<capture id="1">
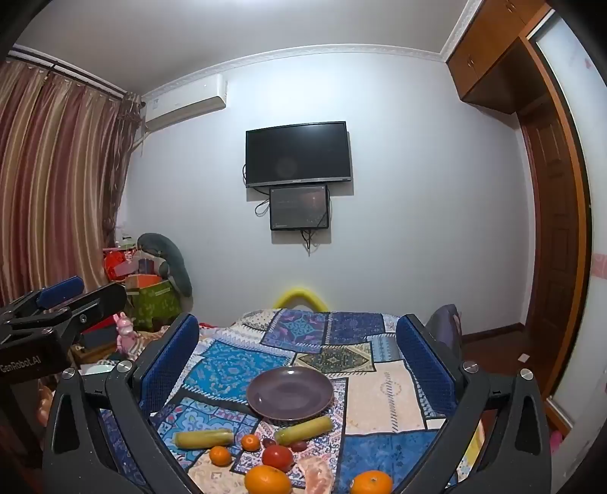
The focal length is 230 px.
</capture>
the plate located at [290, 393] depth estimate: 1.6 feet
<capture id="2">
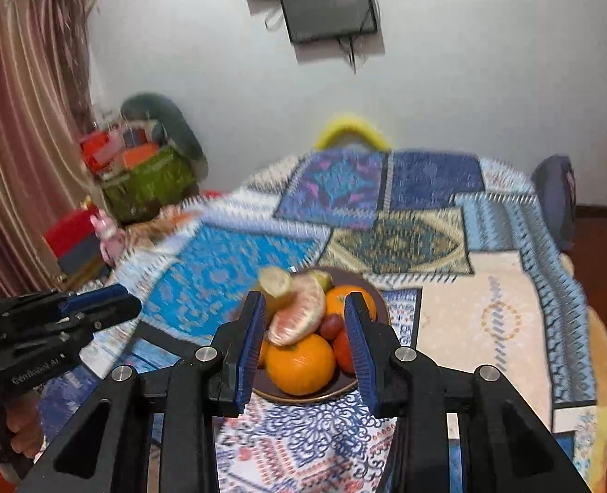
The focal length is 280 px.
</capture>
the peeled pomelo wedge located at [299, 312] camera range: 0.9 feet
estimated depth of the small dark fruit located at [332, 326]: 0.9 feet
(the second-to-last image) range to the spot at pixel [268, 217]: 5.4 feet
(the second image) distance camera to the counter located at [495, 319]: 0.9 feet
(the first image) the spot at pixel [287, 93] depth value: 5.0 feet
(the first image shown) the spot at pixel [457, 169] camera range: 4.5 feet
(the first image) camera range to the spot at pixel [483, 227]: 4.5 feet
